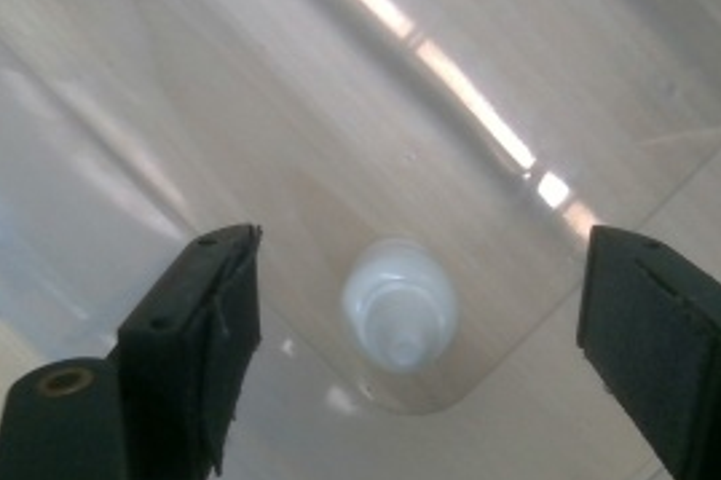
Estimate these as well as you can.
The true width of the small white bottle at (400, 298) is 0.039 meters.
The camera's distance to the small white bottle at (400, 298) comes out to 0.206 meters.
